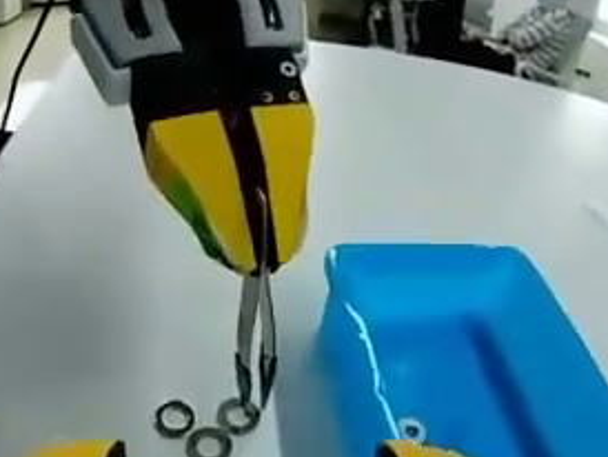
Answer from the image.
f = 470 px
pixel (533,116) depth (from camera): 64.6 cm
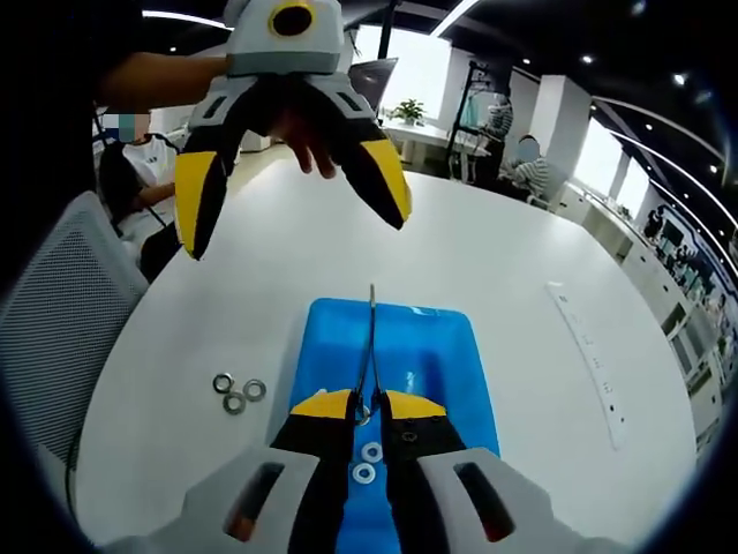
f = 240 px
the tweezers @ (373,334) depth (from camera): 18.9 cm
